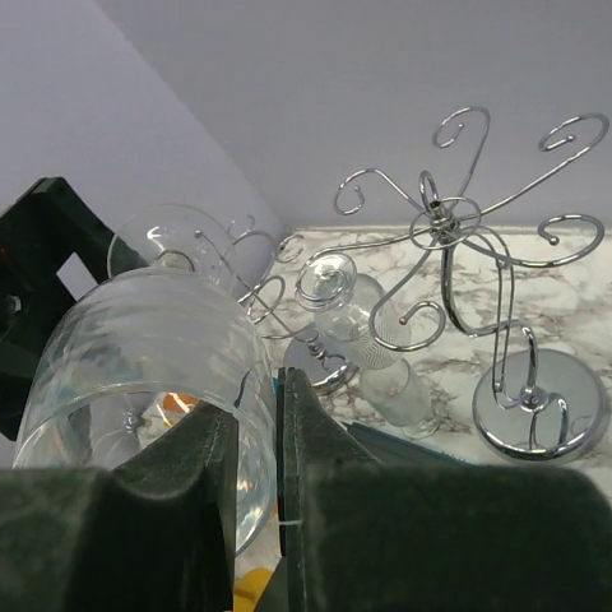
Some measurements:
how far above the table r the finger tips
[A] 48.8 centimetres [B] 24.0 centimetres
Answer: [A]
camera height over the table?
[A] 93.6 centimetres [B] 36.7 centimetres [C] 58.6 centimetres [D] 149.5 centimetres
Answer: [C]
